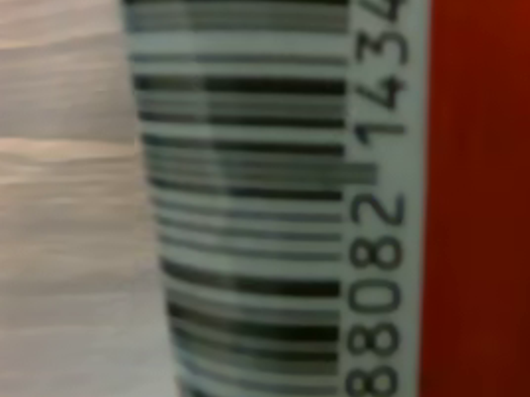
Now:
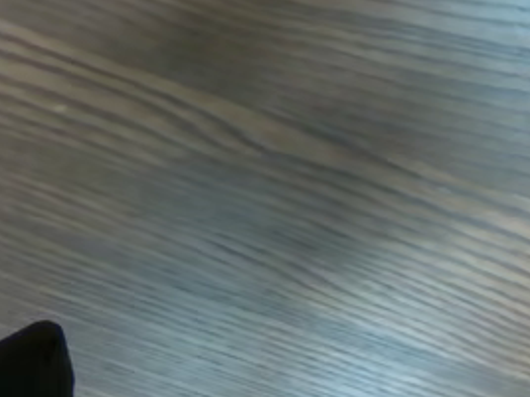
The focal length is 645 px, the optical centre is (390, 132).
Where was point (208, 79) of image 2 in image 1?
out of view
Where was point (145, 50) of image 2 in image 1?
out of view
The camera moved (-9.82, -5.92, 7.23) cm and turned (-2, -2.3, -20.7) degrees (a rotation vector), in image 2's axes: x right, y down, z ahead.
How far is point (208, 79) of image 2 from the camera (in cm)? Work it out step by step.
Same point in image 1: out of view, so can't triangulate
Estimated depth: about 23.5 cm
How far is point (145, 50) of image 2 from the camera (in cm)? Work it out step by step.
Same point in image 1: out of view, so can't triangulate
Estimated depth: about 23.2 cm
